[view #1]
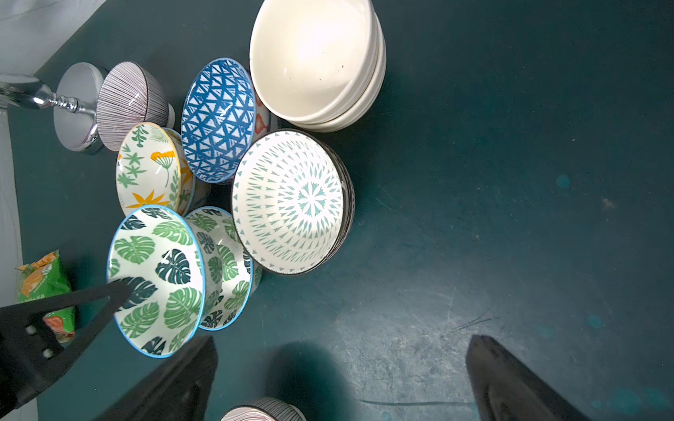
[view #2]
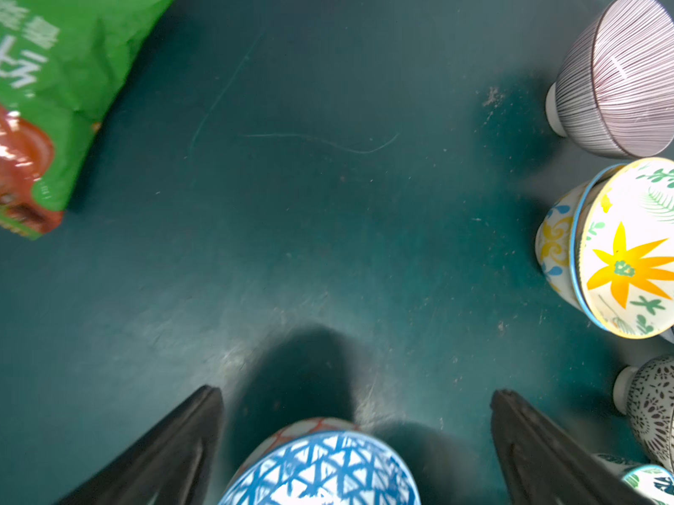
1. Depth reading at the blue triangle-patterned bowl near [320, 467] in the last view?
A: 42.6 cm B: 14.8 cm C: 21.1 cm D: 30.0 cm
B
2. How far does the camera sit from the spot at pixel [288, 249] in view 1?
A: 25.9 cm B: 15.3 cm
A
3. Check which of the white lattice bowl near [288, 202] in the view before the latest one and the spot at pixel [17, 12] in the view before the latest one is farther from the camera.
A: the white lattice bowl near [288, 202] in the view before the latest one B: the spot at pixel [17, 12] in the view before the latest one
B
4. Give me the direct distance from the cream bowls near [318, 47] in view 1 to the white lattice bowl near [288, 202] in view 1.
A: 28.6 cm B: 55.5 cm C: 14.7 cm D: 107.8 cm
C
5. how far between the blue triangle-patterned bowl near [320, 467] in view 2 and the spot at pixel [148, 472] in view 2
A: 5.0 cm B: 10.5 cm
B
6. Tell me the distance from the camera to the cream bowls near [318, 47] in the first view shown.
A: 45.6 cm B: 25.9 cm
B
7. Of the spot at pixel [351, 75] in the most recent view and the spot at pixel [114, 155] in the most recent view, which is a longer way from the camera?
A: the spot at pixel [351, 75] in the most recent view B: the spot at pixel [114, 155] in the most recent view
A
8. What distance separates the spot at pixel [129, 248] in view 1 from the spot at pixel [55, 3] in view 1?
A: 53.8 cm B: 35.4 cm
A
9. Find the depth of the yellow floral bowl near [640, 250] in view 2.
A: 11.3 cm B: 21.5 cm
B
